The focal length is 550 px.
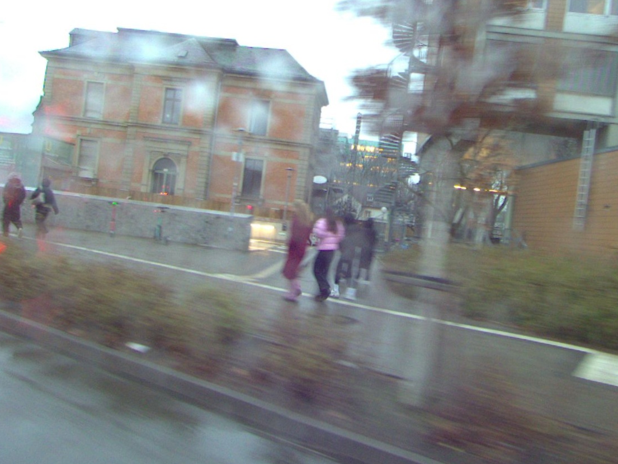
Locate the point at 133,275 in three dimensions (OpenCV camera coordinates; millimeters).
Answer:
(-2382, 570, 7503)

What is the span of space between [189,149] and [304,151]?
8.07m

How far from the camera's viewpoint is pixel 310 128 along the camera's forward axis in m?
38.9

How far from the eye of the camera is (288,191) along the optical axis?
3266 centimetres

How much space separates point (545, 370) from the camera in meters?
6.78

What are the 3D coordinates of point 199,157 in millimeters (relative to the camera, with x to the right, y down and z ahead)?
(-7702, -5020, 38838)

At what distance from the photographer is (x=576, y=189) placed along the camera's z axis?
71.2 ft

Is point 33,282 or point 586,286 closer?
point 33,282

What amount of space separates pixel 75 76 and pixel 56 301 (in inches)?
1501

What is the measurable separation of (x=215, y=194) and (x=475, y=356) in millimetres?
33807

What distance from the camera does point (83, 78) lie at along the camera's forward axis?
40.4 meters

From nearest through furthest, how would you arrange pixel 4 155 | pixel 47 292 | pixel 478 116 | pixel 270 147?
pixel 478 116
pixel 47 292
pixel 4 155
pixel 270 147

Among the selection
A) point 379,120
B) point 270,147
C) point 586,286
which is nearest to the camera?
point 379,120

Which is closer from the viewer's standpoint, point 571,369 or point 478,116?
point 478,116

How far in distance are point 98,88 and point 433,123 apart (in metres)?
40.7

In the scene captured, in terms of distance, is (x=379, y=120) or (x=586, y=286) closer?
(x=379, y=120)

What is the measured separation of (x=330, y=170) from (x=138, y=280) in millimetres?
50596

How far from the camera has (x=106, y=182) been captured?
1585 inches

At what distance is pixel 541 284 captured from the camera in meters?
10.0

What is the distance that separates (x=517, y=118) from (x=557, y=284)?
233 inches

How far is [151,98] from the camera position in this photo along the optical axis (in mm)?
39167

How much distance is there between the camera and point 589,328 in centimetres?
873

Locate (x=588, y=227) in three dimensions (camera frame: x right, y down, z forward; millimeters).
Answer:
(10455, -162, 20545)
